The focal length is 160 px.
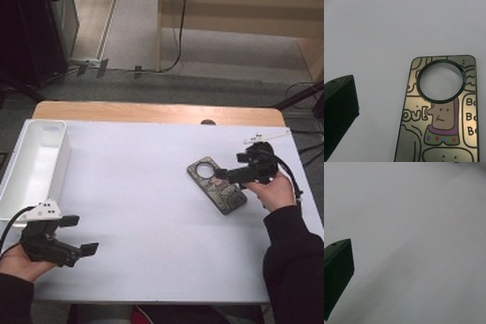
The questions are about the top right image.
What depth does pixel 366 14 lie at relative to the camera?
302 mm

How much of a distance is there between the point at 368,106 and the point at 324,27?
213 mm

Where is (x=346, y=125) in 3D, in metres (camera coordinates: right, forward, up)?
(-0.028, 0.079, -0.021)

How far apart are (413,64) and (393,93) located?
0.045 metres

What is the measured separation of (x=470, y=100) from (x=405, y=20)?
0.172 m

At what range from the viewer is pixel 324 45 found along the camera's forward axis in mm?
297

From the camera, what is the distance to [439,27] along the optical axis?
22.9 cm

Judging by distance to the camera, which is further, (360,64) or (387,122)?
(360,64)

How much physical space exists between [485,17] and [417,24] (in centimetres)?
10.0

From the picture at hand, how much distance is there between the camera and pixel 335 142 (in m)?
0.071

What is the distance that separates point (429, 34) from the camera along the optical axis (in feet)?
0.749

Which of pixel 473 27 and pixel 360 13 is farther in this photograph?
pixel 360 13

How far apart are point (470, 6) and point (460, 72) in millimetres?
117

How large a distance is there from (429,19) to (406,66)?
0.090 metres

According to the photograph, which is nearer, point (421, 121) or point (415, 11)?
point (421, 121)

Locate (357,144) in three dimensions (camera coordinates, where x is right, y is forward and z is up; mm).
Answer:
(-53, 184, -72)

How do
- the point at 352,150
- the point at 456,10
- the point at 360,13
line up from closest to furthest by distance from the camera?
the point at 352,150 → the point at 456,10 → the point at 360,13

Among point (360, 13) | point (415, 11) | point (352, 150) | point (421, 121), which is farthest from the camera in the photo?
point (360, 13)

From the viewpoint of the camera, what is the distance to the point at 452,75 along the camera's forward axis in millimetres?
185

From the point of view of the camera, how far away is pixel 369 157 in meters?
0.172

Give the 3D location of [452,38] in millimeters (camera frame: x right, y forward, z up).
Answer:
(66, 211, 58)

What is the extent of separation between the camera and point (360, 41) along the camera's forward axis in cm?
27.0

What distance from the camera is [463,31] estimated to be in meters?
0.210
